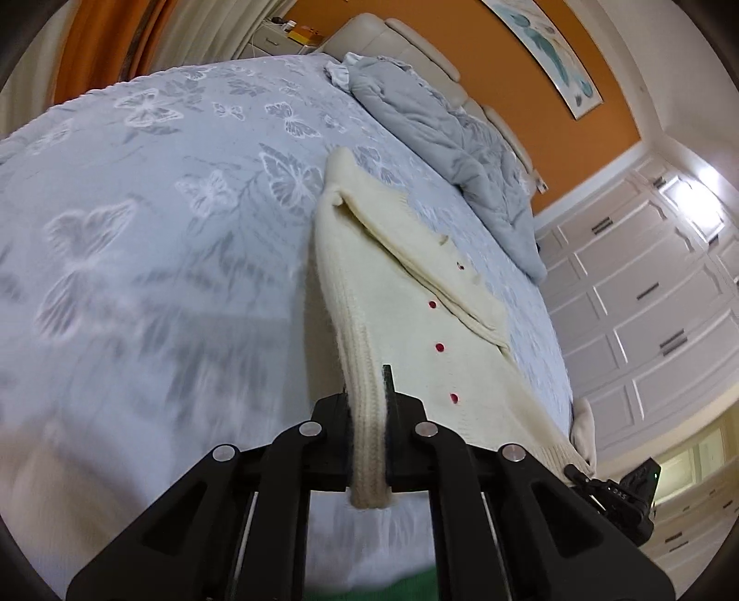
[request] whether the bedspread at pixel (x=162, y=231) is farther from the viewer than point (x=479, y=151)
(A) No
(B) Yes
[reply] (A)
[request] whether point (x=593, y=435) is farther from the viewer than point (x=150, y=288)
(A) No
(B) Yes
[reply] (B)
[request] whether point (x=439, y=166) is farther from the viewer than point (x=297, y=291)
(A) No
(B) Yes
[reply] (B)
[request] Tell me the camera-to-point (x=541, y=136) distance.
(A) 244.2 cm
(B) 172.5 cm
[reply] (B)
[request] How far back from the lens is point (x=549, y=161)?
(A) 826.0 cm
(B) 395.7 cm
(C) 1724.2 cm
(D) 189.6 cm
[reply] (D)
